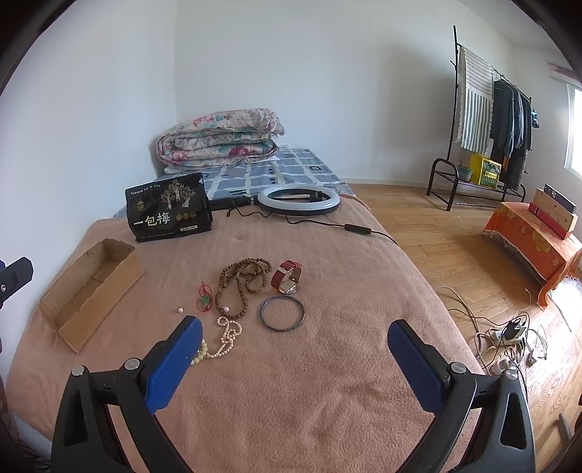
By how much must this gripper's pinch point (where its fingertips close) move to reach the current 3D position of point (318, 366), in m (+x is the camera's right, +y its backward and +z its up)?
(0.033, -0.141, -0.116)

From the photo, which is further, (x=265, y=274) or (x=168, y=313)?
(x=265, y=274)

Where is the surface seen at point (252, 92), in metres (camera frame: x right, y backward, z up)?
(-0.298, -1.323, 1.181)

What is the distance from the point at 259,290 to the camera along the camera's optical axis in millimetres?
382

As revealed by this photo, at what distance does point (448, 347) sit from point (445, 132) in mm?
2229

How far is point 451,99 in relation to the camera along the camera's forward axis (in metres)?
1.359

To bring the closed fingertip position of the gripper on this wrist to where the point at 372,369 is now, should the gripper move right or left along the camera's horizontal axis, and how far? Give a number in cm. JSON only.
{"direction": "right", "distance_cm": 10.6}

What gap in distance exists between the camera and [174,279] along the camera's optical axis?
0.401 metres

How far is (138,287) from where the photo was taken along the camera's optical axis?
14.92 inches

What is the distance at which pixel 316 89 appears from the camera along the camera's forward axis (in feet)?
4.463

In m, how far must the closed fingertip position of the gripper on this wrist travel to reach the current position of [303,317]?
0.219

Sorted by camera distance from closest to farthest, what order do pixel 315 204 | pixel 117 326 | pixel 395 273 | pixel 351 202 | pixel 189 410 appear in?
pixel 189 410 < pixel 117 326 < pixel 395 273 < pixel 315 204 < pixel 351 202

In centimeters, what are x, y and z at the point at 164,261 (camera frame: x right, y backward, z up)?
(-29.4, -45.1, -1.9)

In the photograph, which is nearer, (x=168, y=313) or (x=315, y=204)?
(x=168, y=313)

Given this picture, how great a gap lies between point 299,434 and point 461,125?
2058 mm

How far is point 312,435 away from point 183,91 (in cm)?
193.8

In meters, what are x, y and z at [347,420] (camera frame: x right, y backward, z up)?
(0.065, -0.206, -0.200)

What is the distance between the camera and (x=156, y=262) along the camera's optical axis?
446 millimetres

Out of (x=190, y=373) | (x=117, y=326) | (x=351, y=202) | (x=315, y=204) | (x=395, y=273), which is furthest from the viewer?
(x=351, y=202)

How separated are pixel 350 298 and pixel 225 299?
21.4cm

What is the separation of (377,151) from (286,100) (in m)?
0.870

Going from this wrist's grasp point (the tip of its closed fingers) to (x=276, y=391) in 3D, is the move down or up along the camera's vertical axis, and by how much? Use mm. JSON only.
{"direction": "down", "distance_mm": 137}

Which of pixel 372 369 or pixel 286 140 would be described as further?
pixel 286 140

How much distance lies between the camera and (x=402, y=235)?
3.807ft

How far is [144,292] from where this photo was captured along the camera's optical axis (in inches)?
14.51

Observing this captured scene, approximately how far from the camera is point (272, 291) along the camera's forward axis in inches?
15.06

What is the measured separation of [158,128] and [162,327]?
1.333 metres
